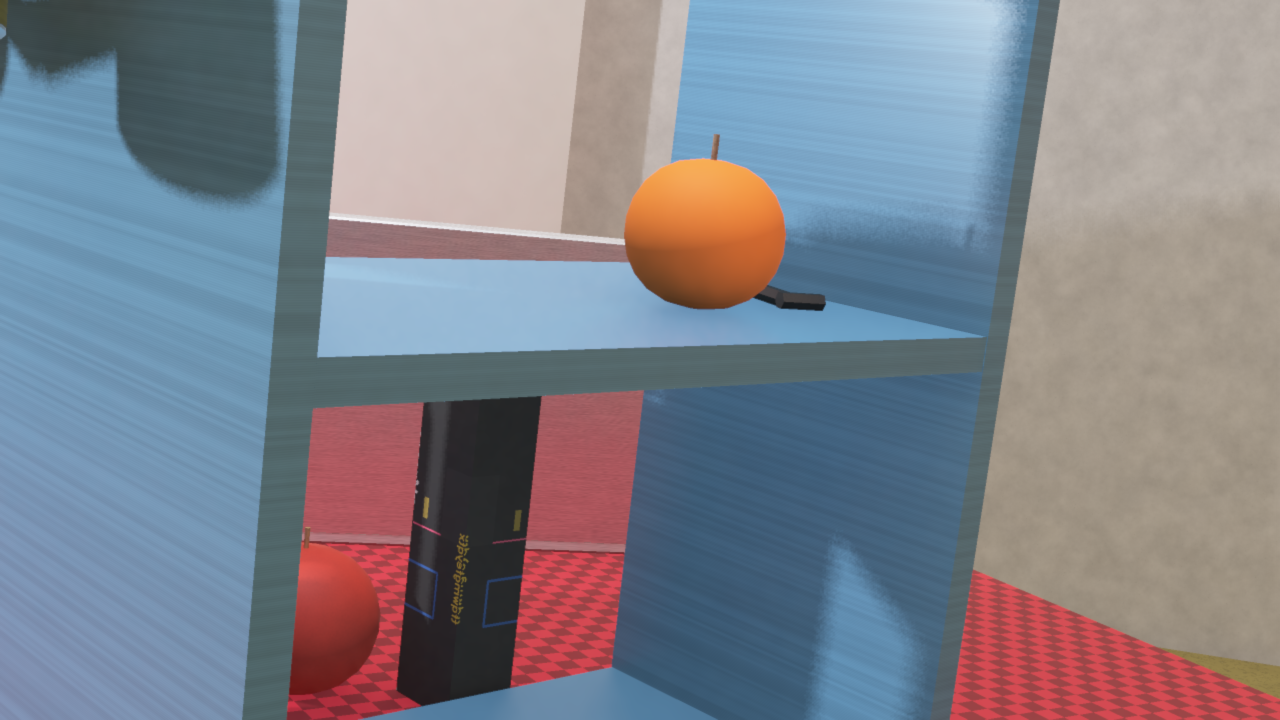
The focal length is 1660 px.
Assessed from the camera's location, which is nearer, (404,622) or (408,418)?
(404,622)

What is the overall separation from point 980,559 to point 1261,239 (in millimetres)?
823

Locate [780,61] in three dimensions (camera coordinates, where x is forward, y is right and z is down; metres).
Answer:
(0.750, 0.064, -0.135)

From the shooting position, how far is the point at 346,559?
800 mm

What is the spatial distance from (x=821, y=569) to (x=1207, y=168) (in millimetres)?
2650

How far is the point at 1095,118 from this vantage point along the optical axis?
10.401 ft

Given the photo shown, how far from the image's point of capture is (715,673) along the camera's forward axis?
2.596ft

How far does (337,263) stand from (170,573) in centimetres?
20.2

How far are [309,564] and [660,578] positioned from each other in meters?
0.170

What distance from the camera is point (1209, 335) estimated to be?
319.5cm

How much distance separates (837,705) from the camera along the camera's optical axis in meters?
0.736

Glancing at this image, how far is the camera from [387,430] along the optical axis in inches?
40.25

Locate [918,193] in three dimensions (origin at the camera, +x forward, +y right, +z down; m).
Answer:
(0.696, 0.117, -0.070)

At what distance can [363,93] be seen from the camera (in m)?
1.514

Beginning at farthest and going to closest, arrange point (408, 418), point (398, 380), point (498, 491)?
point (408, 418)
point (498, 491)
point (398, 380)

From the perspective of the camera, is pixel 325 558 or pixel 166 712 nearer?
pixel 166 712

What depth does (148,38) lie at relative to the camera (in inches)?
19.41
